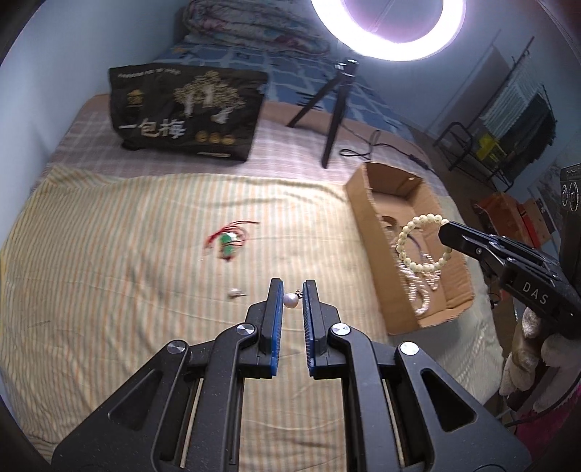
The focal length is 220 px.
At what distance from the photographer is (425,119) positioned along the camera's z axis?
1.726 metres

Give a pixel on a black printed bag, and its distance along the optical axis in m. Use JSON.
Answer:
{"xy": [189, 112], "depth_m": 0.259}

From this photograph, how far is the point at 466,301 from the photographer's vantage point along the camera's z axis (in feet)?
0.891

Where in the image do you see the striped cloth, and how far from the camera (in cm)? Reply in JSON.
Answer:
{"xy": [108, 272], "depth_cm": 18.7}

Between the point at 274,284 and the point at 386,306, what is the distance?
0.216m

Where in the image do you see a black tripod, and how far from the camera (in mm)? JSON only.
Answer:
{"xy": [338, 106], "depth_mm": 341}

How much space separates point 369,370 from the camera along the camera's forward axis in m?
0.052

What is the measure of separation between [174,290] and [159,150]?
0.229 metres

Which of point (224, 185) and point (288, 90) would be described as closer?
point (224, 185)

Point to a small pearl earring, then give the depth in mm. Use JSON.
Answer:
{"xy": [290, 300], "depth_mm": 150}

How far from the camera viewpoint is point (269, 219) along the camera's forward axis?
0.298m

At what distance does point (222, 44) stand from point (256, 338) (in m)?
1.125

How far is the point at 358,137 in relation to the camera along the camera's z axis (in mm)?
512

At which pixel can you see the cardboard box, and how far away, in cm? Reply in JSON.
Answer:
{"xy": [367, 217], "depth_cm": 30.5}

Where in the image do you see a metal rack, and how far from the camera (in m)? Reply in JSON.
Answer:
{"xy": [454, 125], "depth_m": 1.438}

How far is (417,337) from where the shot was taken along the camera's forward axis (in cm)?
26.8

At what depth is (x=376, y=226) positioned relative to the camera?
282 mm

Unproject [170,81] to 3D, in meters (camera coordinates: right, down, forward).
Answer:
(-0.157, -0.193, 0.215)

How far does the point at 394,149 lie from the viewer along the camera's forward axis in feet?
1.809

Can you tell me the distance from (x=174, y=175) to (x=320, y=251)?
9.07 inches

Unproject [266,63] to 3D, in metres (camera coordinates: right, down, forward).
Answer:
(-0.093, -0.632, 0.684)

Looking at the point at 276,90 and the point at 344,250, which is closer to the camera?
the point at 344,250

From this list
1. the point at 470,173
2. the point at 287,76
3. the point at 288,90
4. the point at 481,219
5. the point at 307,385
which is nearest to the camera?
the point at 307,385
